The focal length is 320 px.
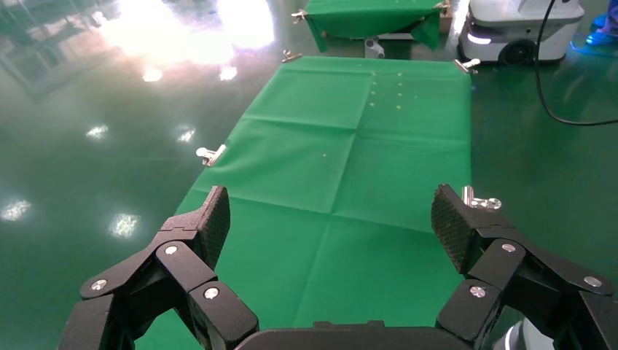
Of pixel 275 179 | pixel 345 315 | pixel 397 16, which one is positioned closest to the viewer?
pixel 345 315

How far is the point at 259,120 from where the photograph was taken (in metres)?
0.827

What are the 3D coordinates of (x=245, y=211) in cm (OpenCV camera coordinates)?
(-13.0, 6.7, 64.5)

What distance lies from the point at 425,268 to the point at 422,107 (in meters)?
0.439

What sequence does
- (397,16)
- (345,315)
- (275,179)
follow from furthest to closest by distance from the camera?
(397,16) → (275,179) → (345,315)

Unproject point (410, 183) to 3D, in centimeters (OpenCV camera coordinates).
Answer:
(20.9, 0.9, 65.8)

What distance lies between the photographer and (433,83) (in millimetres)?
877

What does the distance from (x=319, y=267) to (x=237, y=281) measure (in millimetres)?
144

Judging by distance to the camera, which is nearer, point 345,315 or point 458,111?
point 345,315

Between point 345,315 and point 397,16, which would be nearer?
point 345,315

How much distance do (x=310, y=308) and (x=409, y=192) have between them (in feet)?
0.991

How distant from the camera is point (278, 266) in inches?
22.32

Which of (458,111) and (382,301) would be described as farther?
(458,111)

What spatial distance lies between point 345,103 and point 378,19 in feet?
1.986

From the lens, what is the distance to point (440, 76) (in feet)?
2.937

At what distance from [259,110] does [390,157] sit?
0.373 metres

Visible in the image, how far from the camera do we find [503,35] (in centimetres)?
161.6

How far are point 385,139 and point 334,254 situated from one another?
0.318 m

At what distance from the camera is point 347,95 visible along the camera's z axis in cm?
87.1

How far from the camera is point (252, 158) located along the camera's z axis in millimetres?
740

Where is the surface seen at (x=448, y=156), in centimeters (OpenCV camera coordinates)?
(30.5, -4.9, 69.5)

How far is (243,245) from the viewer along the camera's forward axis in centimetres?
59.7

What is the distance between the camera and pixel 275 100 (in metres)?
0.873
